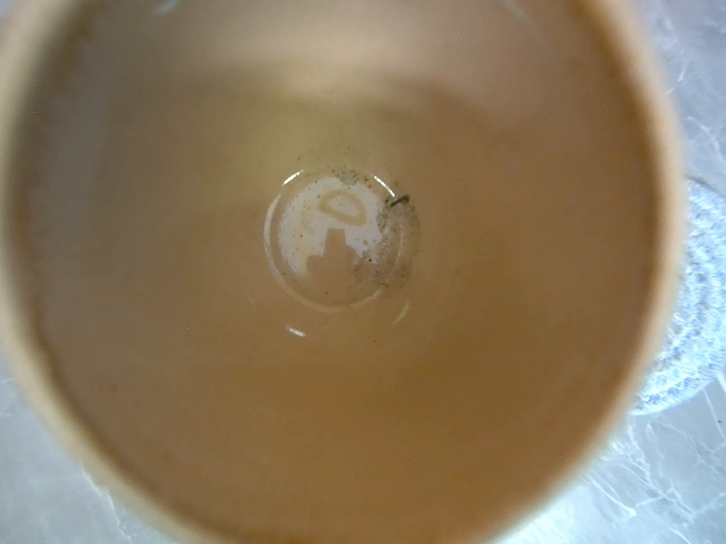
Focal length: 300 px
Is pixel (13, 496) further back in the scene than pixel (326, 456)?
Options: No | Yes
Yes
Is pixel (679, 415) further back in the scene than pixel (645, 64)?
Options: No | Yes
Yes
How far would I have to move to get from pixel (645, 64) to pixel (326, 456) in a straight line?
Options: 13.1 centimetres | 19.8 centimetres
19.8 centimetres
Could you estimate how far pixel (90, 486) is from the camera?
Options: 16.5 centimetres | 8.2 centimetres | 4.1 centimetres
16.5 centimetres
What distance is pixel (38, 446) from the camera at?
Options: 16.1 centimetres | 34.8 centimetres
16.1 centimetres
